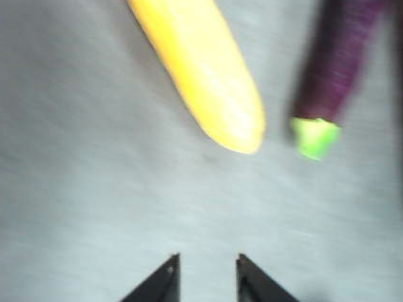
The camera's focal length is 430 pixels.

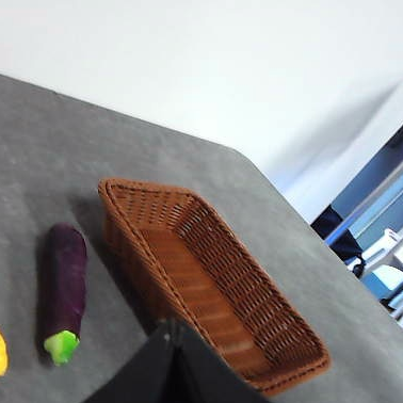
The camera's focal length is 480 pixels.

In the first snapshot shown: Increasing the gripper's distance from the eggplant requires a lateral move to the left.
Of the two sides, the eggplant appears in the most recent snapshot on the left.
